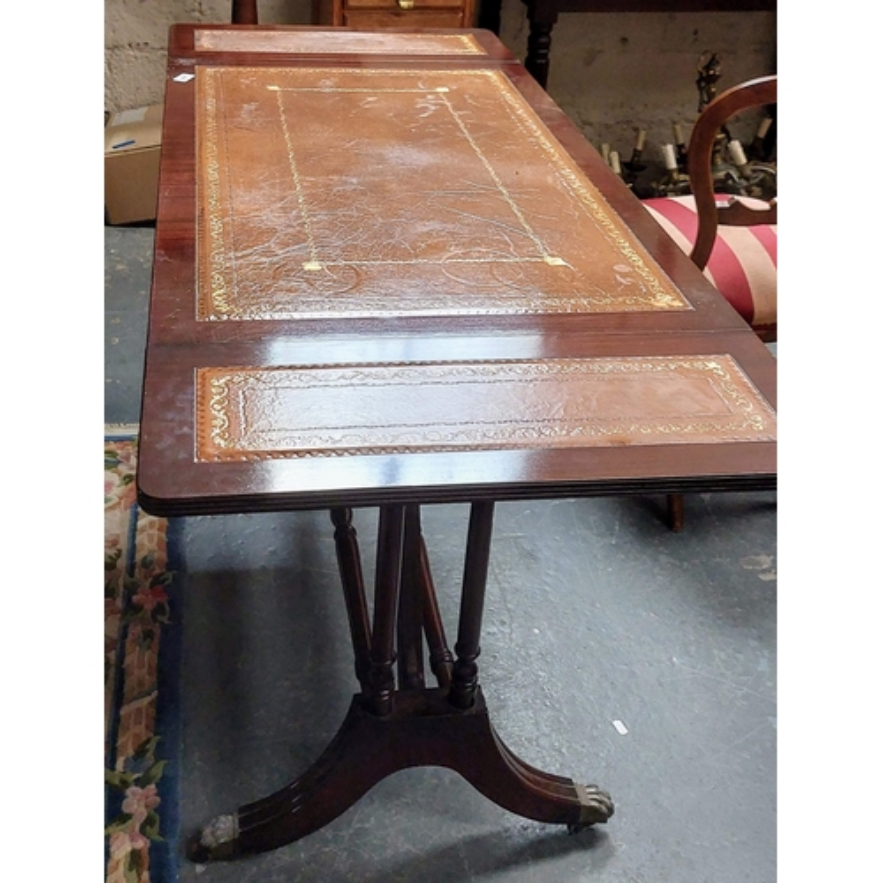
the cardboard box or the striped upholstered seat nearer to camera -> striped upholstered seat
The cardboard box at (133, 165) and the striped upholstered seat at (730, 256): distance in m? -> 1.32
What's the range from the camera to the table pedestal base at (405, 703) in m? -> 1.73
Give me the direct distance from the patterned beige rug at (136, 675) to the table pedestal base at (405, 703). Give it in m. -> 0.41
